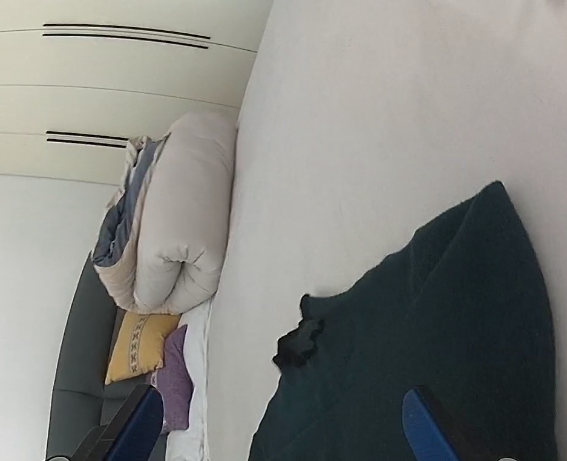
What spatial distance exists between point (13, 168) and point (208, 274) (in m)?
2.397

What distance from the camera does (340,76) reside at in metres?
0.536

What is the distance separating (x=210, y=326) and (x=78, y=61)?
6.156ft

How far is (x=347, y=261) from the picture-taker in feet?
1.427

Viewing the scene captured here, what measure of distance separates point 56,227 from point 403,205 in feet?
9.060

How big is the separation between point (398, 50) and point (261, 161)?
0.655m

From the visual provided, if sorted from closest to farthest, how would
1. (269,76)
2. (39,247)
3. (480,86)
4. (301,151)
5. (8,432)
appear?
(480,86) → (301,151) → (269,76) → (8,432) → (39,247)

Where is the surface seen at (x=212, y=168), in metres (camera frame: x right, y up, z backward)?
(-0.281, 0.252, -1.472)

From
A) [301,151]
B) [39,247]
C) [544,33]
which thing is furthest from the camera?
[39,247]

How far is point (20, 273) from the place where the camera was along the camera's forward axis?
215.0cm

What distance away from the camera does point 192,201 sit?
136.8 centimetres

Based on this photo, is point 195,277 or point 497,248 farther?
point 195,277

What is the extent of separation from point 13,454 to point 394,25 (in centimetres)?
251.4

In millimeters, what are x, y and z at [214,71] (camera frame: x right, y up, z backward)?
(-416, 1001, -2161)

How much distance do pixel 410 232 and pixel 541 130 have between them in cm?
15.9

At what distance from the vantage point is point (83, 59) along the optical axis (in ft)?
6.398

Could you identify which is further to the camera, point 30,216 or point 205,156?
point 30,216

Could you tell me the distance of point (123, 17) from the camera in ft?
5.873

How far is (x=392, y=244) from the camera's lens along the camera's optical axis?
0.349 metres

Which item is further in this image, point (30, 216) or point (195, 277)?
point (30, 216)

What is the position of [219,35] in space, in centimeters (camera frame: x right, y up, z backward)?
(-35.9, 115.5, -196.7)

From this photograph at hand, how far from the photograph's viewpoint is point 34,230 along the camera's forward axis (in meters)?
2.371

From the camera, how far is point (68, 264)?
2305 mm
